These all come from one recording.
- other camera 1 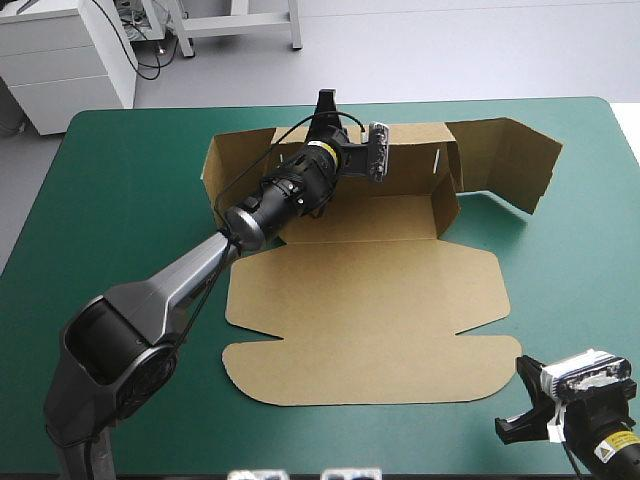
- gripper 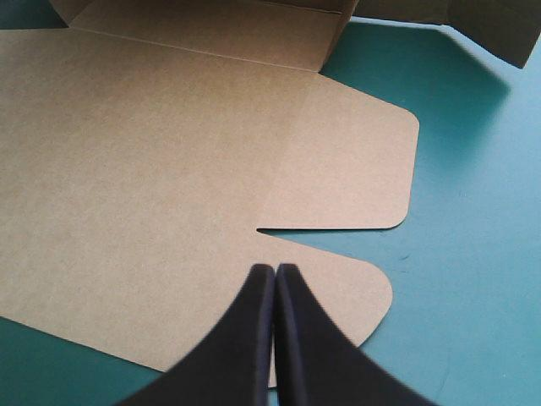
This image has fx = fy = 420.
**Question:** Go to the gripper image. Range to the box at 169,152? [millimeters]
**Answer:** 320 mm

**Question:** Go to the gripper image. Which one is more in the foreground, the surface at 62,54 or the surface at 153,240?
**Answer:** the surface at 153,240

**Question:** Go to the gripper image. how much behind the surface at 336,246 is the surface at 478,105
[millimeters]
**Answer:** 83 mm

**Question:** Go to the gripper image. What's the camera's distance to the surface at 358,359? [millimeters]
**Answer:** 74 mm

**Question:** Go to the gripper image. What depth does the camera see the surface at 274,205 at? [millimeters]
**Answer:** 293 mm

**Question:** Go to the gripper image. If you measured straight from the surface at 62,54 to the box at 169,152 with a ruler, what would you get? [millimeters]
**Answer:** 167 mm

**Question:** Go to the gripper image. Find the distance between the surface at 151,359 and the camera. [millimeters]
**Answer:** 231 mm

